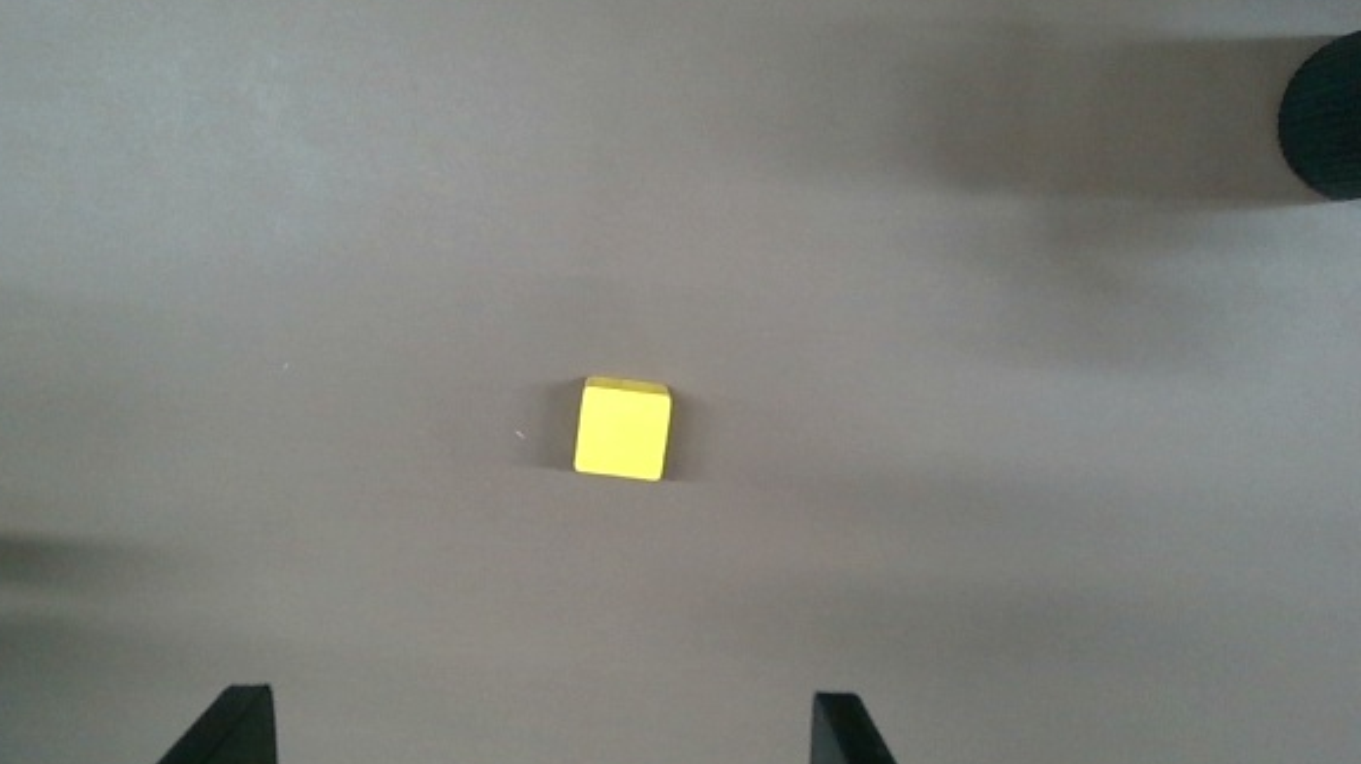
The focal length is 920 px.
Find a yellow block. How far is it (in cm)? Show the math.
Location: (623, 413)
Opposite edges: (618, 474), (629, 381)
Size in pixels = √((629 - 618)² + (474 - 381)²) = 94 px
Physical size ≈ 5.3 cm
Depth = focal length · physical size / size in pixels = 920 · 5.3 / 94 = 51.9 cm
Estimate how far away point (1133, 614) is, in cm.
57.4
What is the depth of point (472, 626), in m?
0.583
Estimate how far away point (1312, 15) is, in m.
0.522
